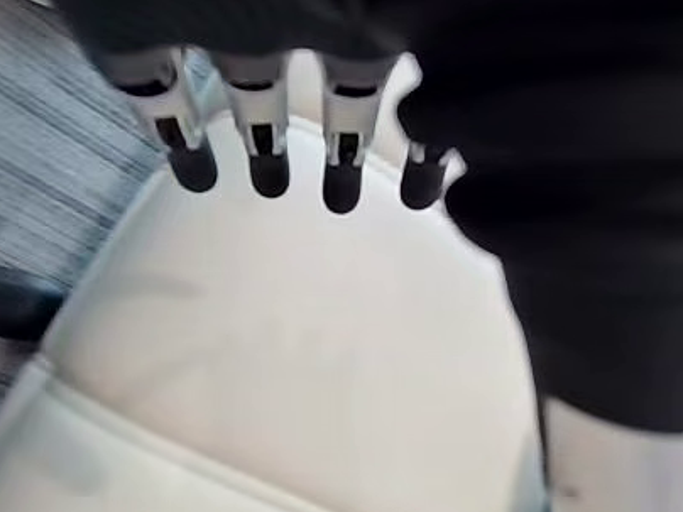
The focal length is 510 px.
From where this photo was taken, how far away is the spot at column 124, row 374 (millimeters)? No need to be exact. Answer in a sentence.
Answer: The spot at column 124, row 374 sits 224 millimetres from the camera.
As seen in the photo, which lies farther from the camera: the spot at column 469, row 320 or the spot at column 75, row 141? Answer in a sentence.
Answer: Measured from the camera, the farther of the spot at column 469, row 320 and the spot at column 75, row 141 is the spot at column 75, row 141.
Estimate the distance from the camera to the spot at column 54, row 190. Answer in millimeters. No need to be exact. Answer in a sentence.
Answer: Measured from the camera, the spot at column 54, row 190 is 524 millimetres away.
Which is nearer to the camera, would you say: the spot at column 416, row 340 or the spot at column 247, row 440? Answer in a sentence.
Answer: Between the spot at column 416, row 340 and the spot at column 247, row 440, the one more in the foreground is the spot at column 247, row 440.
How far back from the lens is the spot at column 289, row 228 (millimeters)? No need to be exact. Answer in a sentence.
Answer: In camera coordinates, the spot at column 289, row 228 has a depth of 248 millimetres.
